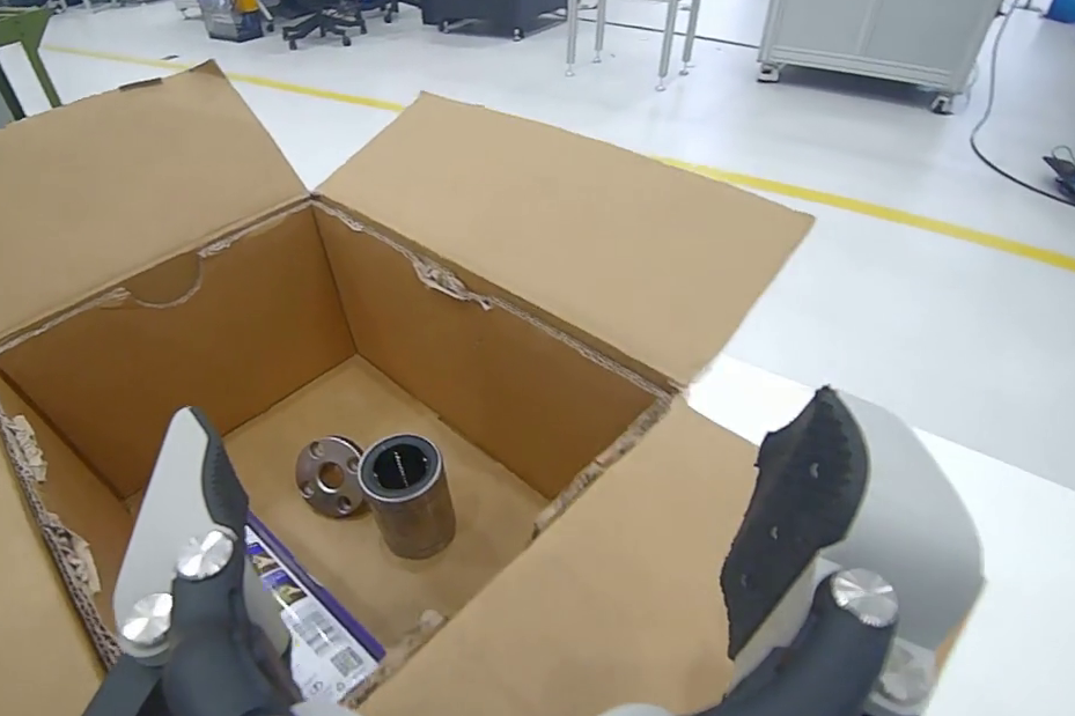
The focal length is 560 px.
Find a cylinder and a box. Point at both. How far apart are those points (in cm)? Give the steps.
Cylinder: pixel (409, 497), depth: about 32.4 cm
Box: pixel (500, 246), depth: about 31.8 cm
Gap across the image: about 15.4 cm
Depth gap = 32.4 - 31.8 = 0.6 cm
Total distance = sqrt(gap across the image^2 + depth gap^2) = sqrt(15.4^2 + 0.6^2) = 15.4 cm
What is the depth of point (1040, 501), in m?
0.361
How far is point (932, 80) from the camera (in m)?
2.418
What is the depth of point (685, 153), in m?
2.255
